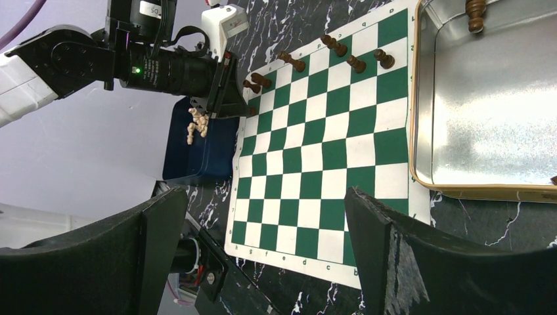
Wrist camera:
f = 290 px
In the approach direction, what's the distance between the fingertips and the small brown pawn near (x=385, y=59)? Around 20.9 centimeters forward.
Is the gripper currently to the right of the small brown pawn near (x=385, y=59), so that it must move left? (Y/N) N
